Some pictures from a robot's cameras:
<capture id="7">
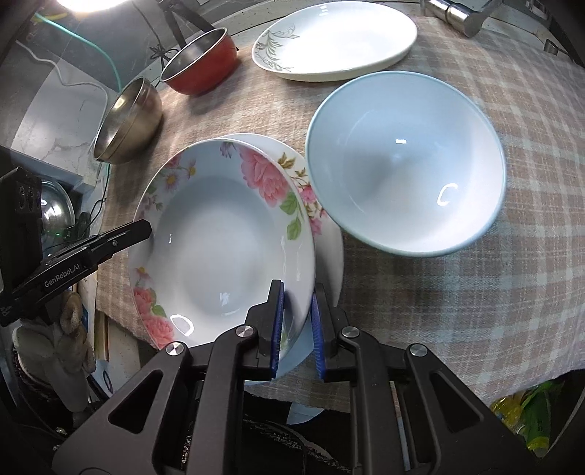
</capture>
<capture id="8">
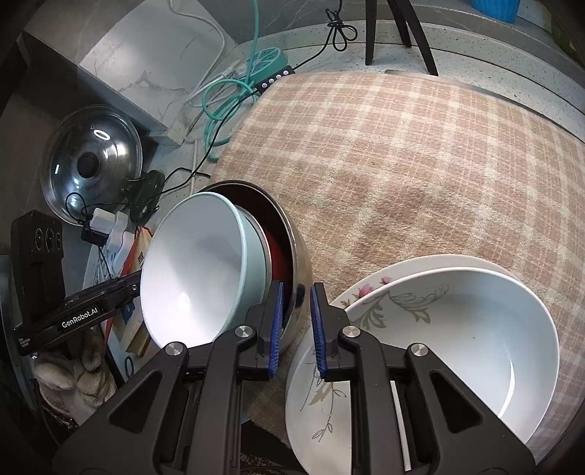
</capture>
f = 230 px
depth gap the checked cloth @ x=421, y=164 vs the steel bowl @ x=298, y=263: 4.4 cm
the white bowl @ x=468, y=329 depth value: 10.0 cm
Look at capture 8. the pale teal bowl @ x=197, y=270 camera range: 16.1 cm
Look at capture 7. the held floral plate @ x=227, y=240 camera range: 16.7 cm
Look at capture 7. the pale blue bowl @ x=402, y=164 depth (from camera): 13.3 cm
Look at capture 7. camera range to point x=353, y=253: 15.0 cm
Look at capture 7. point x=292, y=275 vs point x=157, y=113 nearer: point x=292, y=275
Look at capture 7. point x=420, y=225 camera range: 10.4 cm
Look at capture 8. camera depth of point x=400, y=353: 6.9 cm
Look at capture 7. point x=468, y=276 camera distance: 11.9 cm
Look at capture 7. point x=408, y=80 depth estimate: 10.0 cm
